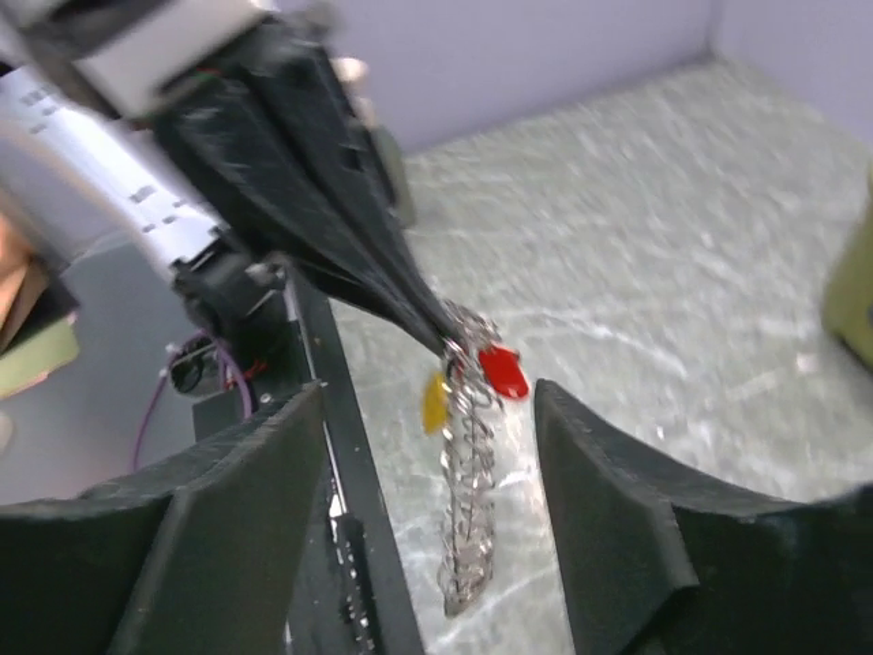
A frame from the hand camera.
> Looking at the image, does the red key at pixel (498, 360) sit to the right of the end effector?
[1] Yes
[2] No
[1]
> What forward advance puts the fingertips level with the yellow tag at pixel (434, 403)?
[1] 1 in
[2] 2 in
[1]
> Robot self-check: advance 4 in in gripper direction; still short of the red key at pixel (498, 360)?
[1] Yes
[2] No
[2]
